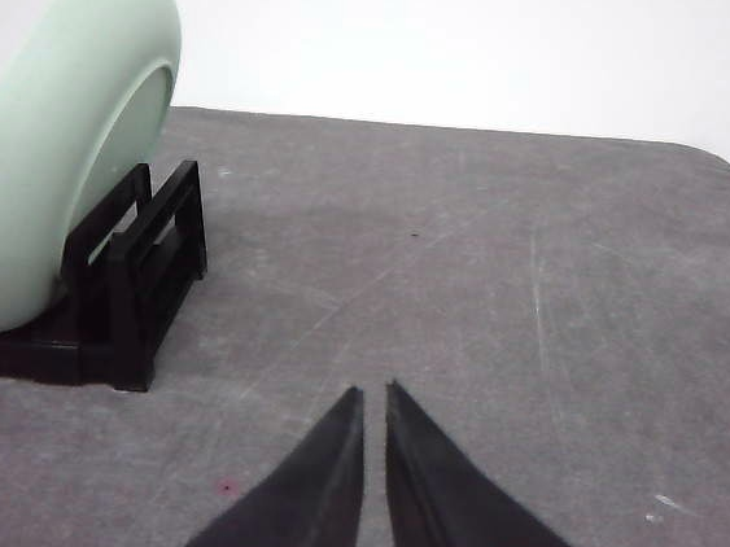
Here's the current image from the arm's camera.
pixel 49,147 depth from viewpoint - 21.9 centimeters.
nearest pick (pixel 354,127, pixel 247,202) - Pixel 247,202.
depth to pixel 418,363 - 33.3 centimeters.
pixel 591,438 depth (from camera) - 29.2 centimeters.
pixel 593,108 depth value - 70.7 centimeters.
